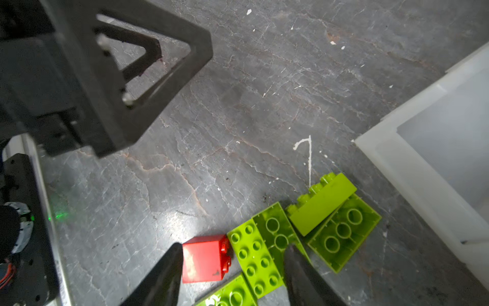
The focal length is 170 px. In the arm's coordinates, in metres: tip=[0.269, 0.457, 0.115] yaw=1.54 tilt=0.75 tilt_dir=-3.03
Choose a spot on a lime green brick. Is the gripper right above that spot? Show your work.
Lime green brick: pixel (248, 244)
Spot straight below the gripper: (244, 228)
Error right in the image ≈ 0.003 m
Error up in the image ≈ -0.015 m
Image right, in the arm's axes = (cos(yaw), sin(yaw)) = (cos(1.54), sin(1.54)) = (0.031, 1.000)
Image up, in the arm's axes = (-sin(yaw), cos(yaw)) = (-1.000, 0.031)
Move = error right · image right + error up · image up = 0.003 · (0.031, 1.000) + (-0.015) · (-1.000, 0.031) = (0.015, 0.003) m
Goal = tip + move = (0.269, 0.457) + (0.015, 0.003) = (0.284, 0.460) m
Distance to move = √(0.015² + 0.003²) = 0.015 m
Lined up (within 0.02 m)? 0.015 < 0.02, so yes
